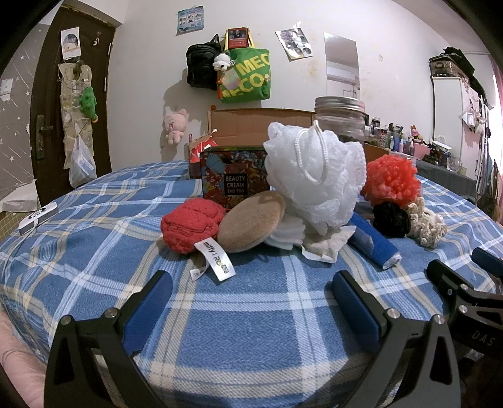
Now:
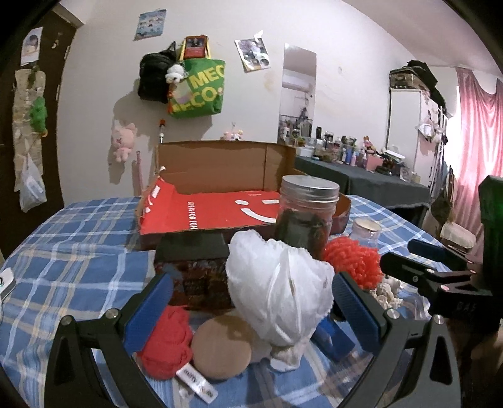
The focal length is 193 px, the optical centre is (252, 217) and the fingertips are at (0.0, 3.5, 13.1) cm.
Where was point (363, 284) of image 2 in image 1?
[401, 193]
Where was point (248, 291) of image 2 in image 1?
[281, 148]
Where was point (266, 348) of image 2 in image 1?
[298, 225]
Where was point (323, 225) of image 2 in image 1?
[353, 132]
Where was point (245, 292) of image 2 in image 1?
[278, 152]
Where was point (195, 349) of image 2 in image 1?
[223, 224]
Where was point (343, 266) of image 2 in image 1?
[378, 174]
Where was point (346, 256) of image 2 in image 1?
[381, 165]
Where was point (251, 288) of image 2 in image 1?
[283, 147]
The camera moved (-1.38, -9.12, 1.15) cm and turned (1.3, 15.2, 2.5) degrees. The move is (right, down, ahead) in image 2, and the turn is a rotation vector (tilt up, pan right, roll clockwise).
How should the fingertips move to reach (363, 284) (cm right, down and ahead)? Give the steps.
In image 1: (401, 193)
Lens distortion: too large to triangulate
Depth by eye ~ 15.9 cm
Right of the camera ~ 11.0 cm
Down from the camera ~ 6.6 cm
Offset = (right, down, depth) - fingertips = (11.0, 6.6, 15.9) - (0.0, 3.5, 13.1) = (11.0, 3.1, 2.8) cm
If I closed now, would that point be between the fingertips? no
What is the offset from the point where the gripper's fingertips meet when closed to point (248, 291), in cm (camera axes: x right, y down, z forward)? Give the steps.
In image 1: (281, 148)
Lens distortion: small
Without the rotation = (281, 148) rotated by (-1.3, -15.2, -2.5) degrees = (227, 153)
Disparity in y = 153 - 291 = -138 px
Pixels from centre = 153 - 217 = -64 px
Depth = (focal length * move down - pixels from centre * move ahead) / disparity = (193 * (-9.12) - (-64) * 1.15) / (-138) = (-1760.16 - (-73.6)) / (-138) = -1686.56 / (-138) = 12.2 cm
Right of the camera ~ -0.2 cm
Down from the camera ~ 4.9 cm
Offset = (right, down, depth) - fingertips = (-0.2, 4.9, 12.2) - (0.0, 3.5, 13.1) = (-0.2, 1.4, -0.9) cm
If I closed now, would that point be between the fingertips? maybe
